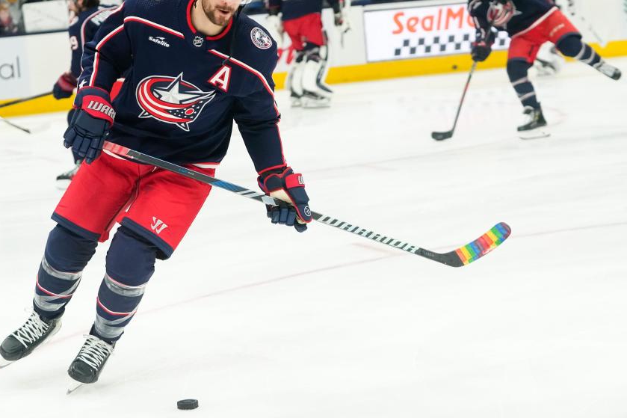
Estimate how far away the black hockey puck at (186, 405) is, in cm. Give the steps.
Opposite edges: (176, 405), (198, 404)
Real size ≈ 5.0 cm
Apparent size = √((198 − 176)² + (405 − 404)²) = 22 px
Focal length ≈ 2020 px
Distance = focal length × real size ÷ apparent size = 2020 × 5.0 ÷ 22 = 459.1 cm
